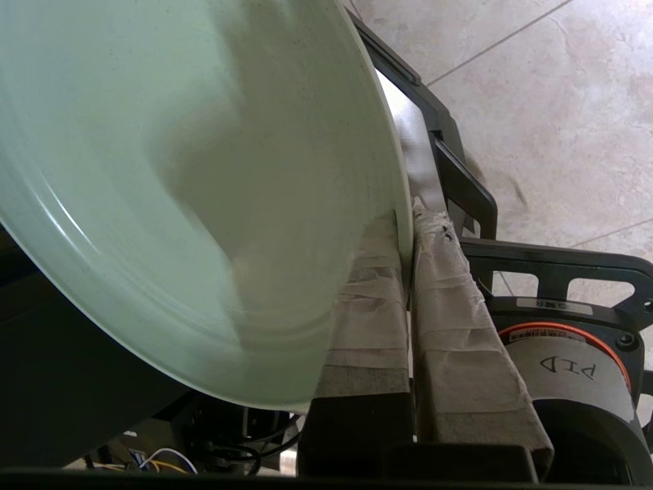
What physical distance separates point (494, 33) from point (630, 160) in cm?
26.1

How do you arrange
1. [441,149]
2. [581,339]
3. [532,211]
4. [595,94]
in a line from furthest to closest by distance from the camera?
[532,211] > [595,94] > [441,149] > [581,339]

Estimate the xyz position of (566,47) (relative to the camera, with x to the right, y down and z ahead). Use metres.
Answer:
(0.313, -0.258, 0.542)

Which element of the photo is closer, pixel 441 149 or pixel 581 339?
pixel 581 339

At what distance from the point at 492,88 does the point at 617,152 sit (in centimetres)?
19.7

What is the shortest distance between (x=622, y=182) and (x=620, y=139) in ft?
0.21

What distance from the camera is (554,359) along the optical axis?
210mm

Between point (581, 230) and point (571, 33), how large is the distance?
287mm

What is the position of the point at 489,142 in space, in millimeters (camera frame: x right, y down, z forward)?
(245, -154, 639)

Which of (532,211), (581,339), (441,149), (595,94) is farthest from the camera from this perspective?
(532,211)

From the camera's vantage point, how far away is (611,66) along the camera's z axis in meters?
0.53

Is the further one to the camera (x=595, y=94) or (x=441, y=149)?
(x=595, y=94)

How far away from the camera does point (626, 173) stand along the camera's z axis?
0.59m

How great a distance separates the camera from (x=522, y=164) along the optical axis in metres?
0.64

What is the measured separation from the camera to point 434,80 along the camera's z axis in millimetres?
627

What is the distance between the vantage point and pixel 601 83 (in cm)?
54.6

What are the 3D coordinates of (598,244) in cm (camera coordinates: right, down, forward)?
(43.1, -0.1, 65.7)

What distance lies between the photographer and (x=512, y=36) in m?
0.56

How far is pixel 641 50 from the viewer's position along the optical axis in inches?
20.17

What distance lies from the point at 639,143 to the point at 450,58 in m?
0.29

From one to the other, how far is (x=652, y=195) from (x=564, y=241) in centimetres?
13.7

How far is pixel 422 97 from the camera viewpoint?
426 mm
